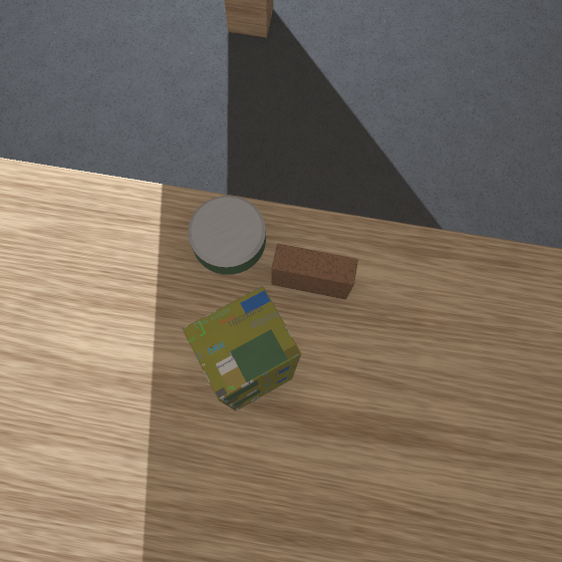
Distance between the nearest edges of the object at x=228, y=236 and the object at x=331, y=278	18 mm
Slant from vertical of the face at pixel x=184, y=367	90°
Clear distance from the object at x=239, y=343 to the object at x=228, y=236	73 mm
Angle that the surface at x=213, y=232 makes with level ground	0°
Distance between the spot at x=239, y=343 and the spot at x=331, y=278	168 mm
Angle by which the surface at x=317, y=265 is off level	0°
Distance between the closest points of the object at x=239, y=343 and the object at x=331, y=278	54 mm
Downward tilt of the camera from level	72°
